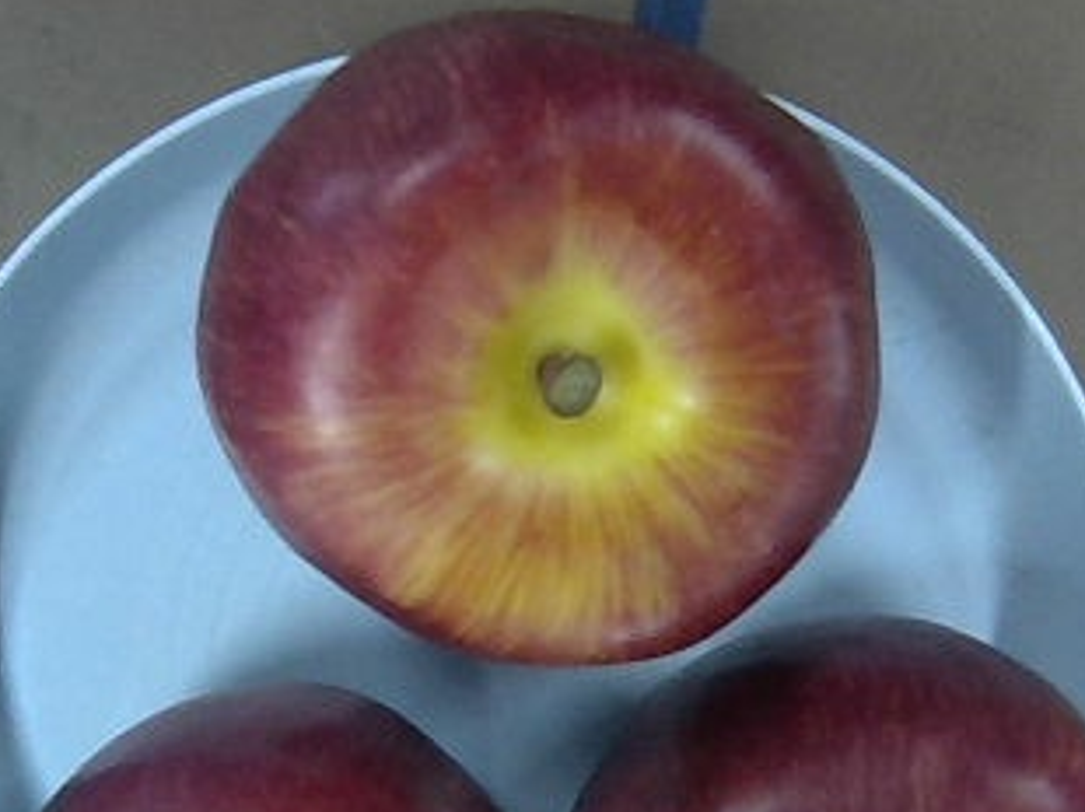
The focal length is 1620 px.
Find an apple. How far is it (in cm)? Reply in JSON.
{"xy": [540, 295], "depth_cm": 16.7}
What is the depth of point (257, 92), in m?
0.205
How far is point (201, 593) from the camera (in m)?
0.243
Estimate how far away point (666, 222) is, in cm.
16.5
